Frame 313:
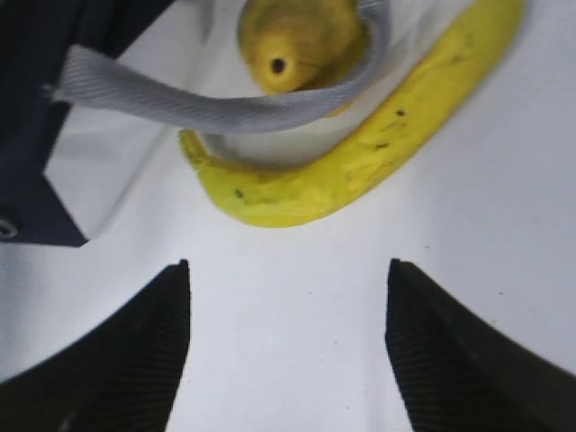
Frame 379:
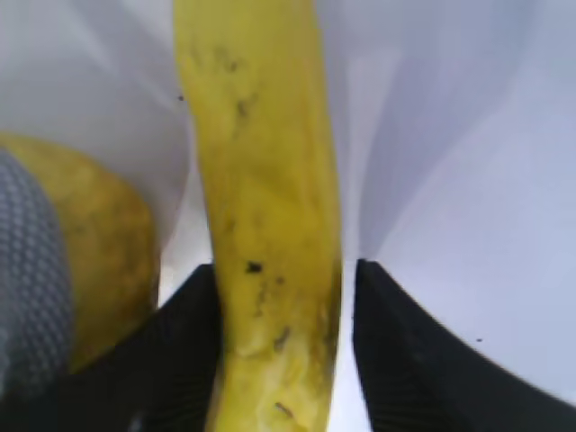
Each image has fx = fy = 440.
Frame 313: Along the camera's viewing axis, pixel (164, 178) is 33.0 cm out.
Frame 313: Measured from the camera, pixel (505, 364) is 7.3 cm away.
